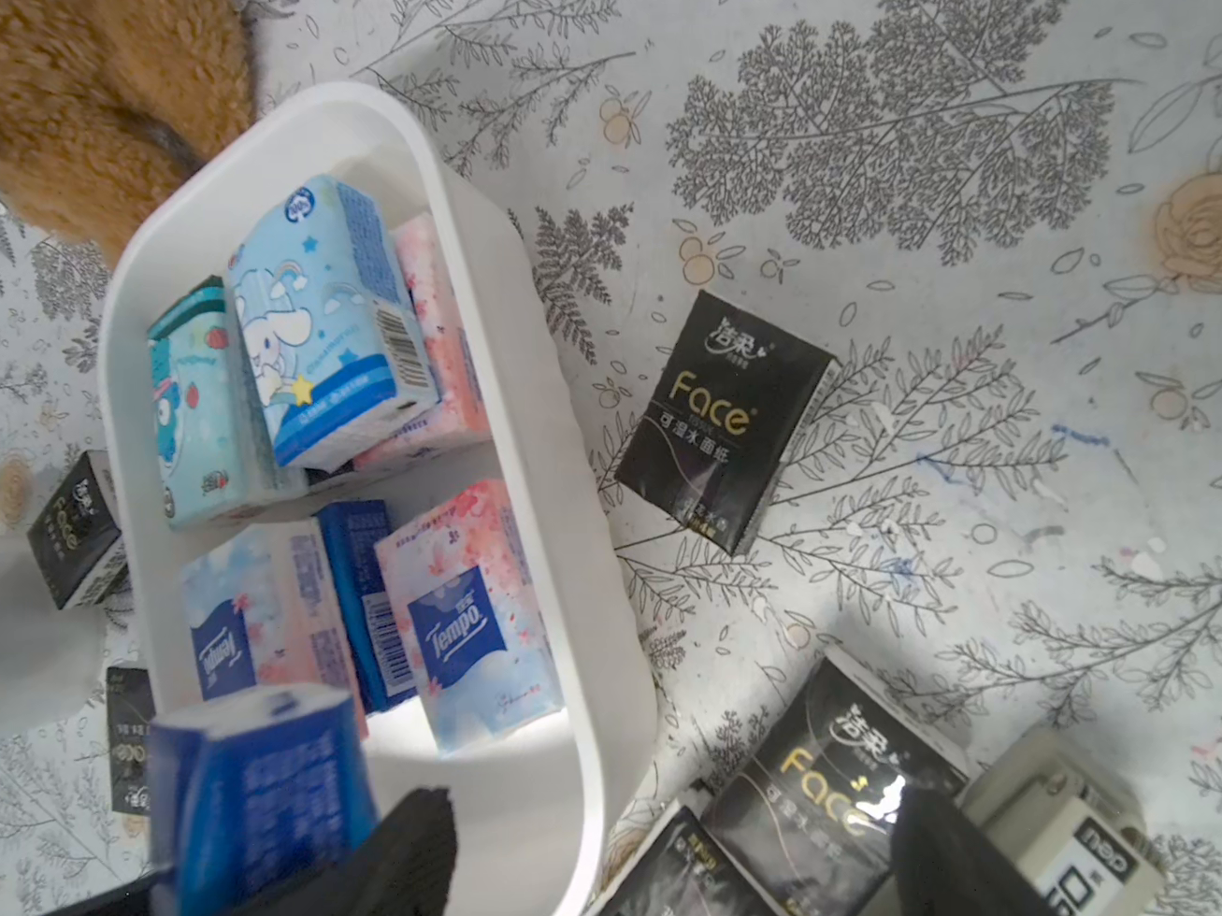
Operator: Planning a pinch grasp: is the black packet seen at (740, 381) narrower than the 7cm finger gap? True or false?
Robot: true
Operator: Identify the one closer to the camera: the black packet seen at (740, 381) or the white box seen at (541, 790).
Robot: the black packet
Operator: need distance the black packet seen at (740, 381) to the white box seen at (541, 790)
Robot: 15.4cm
